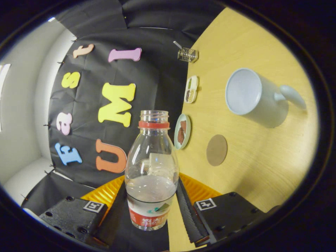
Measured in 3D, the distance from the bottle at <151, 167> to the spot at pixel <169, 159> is 0.019 m.
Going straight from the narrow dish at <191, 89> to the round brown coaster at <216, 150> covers 0.386 m.
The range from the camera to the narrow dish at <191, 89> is 0.551 m.
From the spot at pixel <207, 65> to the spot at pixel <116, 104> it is 0.678 m.
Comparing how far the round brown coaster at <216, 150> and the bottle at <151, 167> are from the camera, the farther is the round brown coaster.
